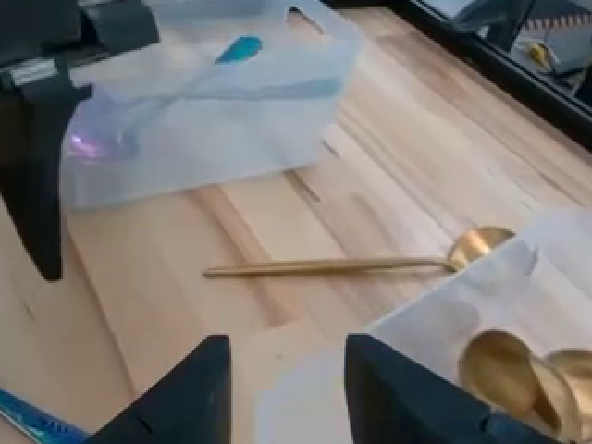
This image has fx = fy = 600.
Could you check which is nearer to the camera, the point at (254, 302) or the point at (552, 71)? the point at (254, 302)
I need to know which is nearer the camera, the point at (293, 235) or the point at (413, 407). the point at (413, 407)
Estimate the camera's range to the point at (137, 84). 11.6 in
Can you tell how far the point at (415, 265) is from the camera? 13.3 in
Estimate depth: the point at (158, 184). 13.3 in
Please compute the straight-line distance between the point at (137, 84) and the point at (413, 407). 10.0 in
how far is it the point at (293, 235) to the point at (158, 184) 3.2 in
So how far is the point at (254, 302) from the point at (552, 71)? 109.2 in
